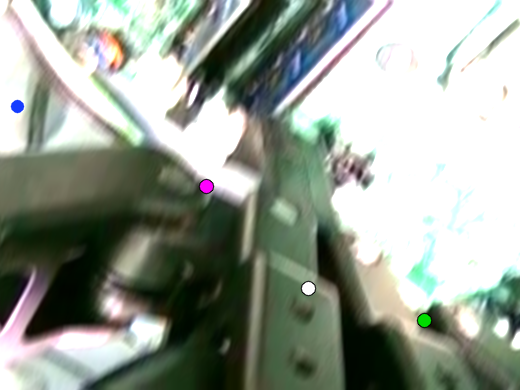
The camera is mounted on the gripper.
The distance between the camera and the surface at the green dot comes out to 12 cm.
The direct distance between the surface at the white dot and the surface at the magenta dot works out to 3 cm.
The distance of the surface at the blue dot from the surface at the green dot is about 14 cm.
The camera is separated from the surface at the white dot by 10 cm.
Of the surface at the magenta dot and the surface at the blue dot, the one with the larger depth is the surface at the blue dot.
